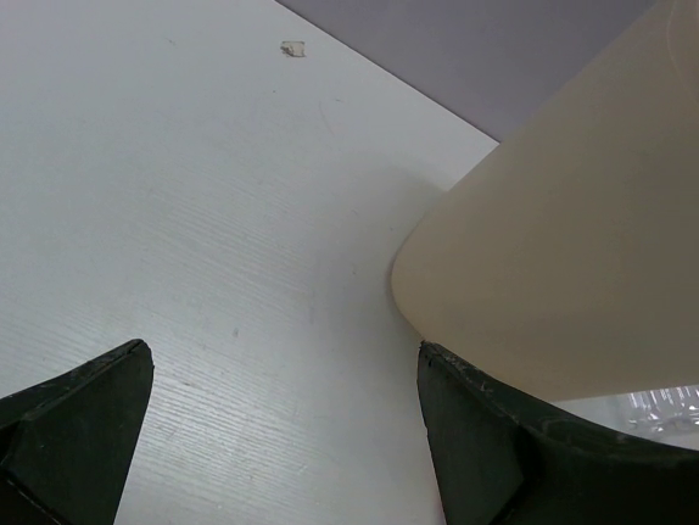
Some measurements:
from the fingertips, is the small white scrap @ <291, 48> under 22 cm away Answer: no
